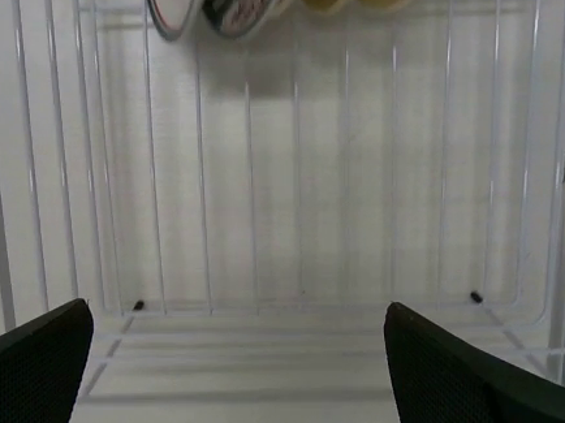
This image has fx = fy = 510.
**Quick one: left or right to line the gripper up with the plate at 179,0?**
Left

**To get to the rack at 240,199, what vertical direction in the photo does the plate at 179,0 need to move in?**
Down

